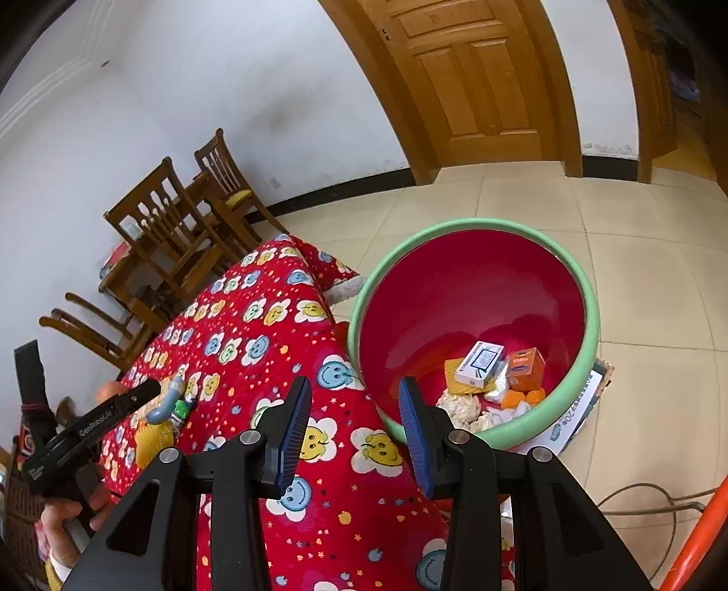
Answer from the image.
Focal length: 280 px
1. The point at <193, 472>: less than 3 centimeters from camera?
no
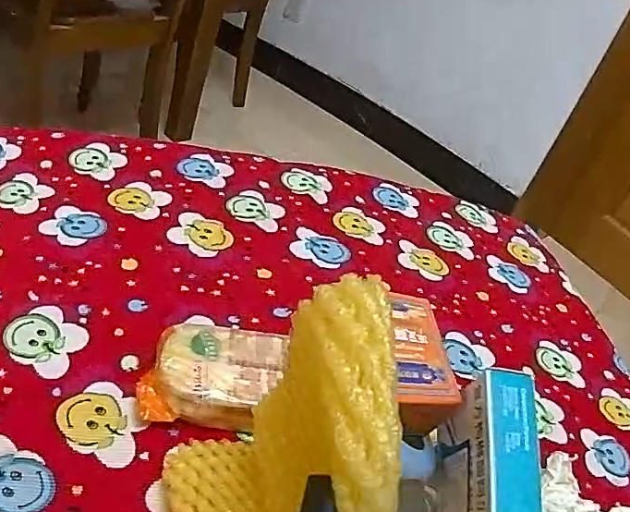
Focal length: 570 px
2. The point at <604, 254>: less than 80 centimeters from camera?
no
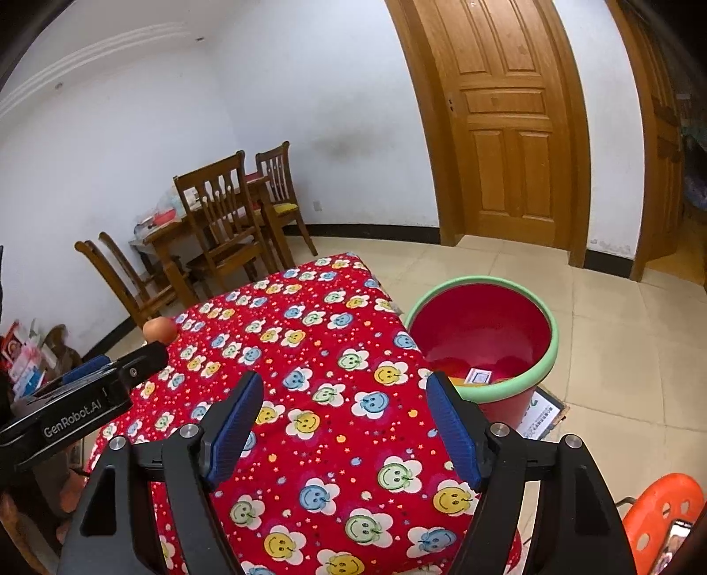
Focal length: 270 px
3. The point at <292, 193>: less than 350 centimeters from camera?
yes
